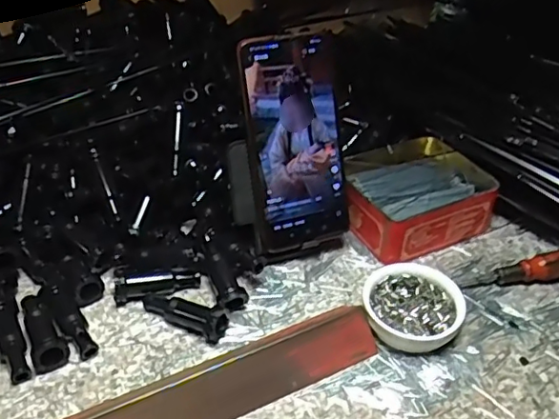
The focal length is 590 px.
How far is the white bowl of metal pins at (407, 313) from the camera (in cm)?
43.5
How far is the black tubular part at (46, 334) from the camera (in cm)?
41.6
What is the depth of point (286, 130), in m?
0.460
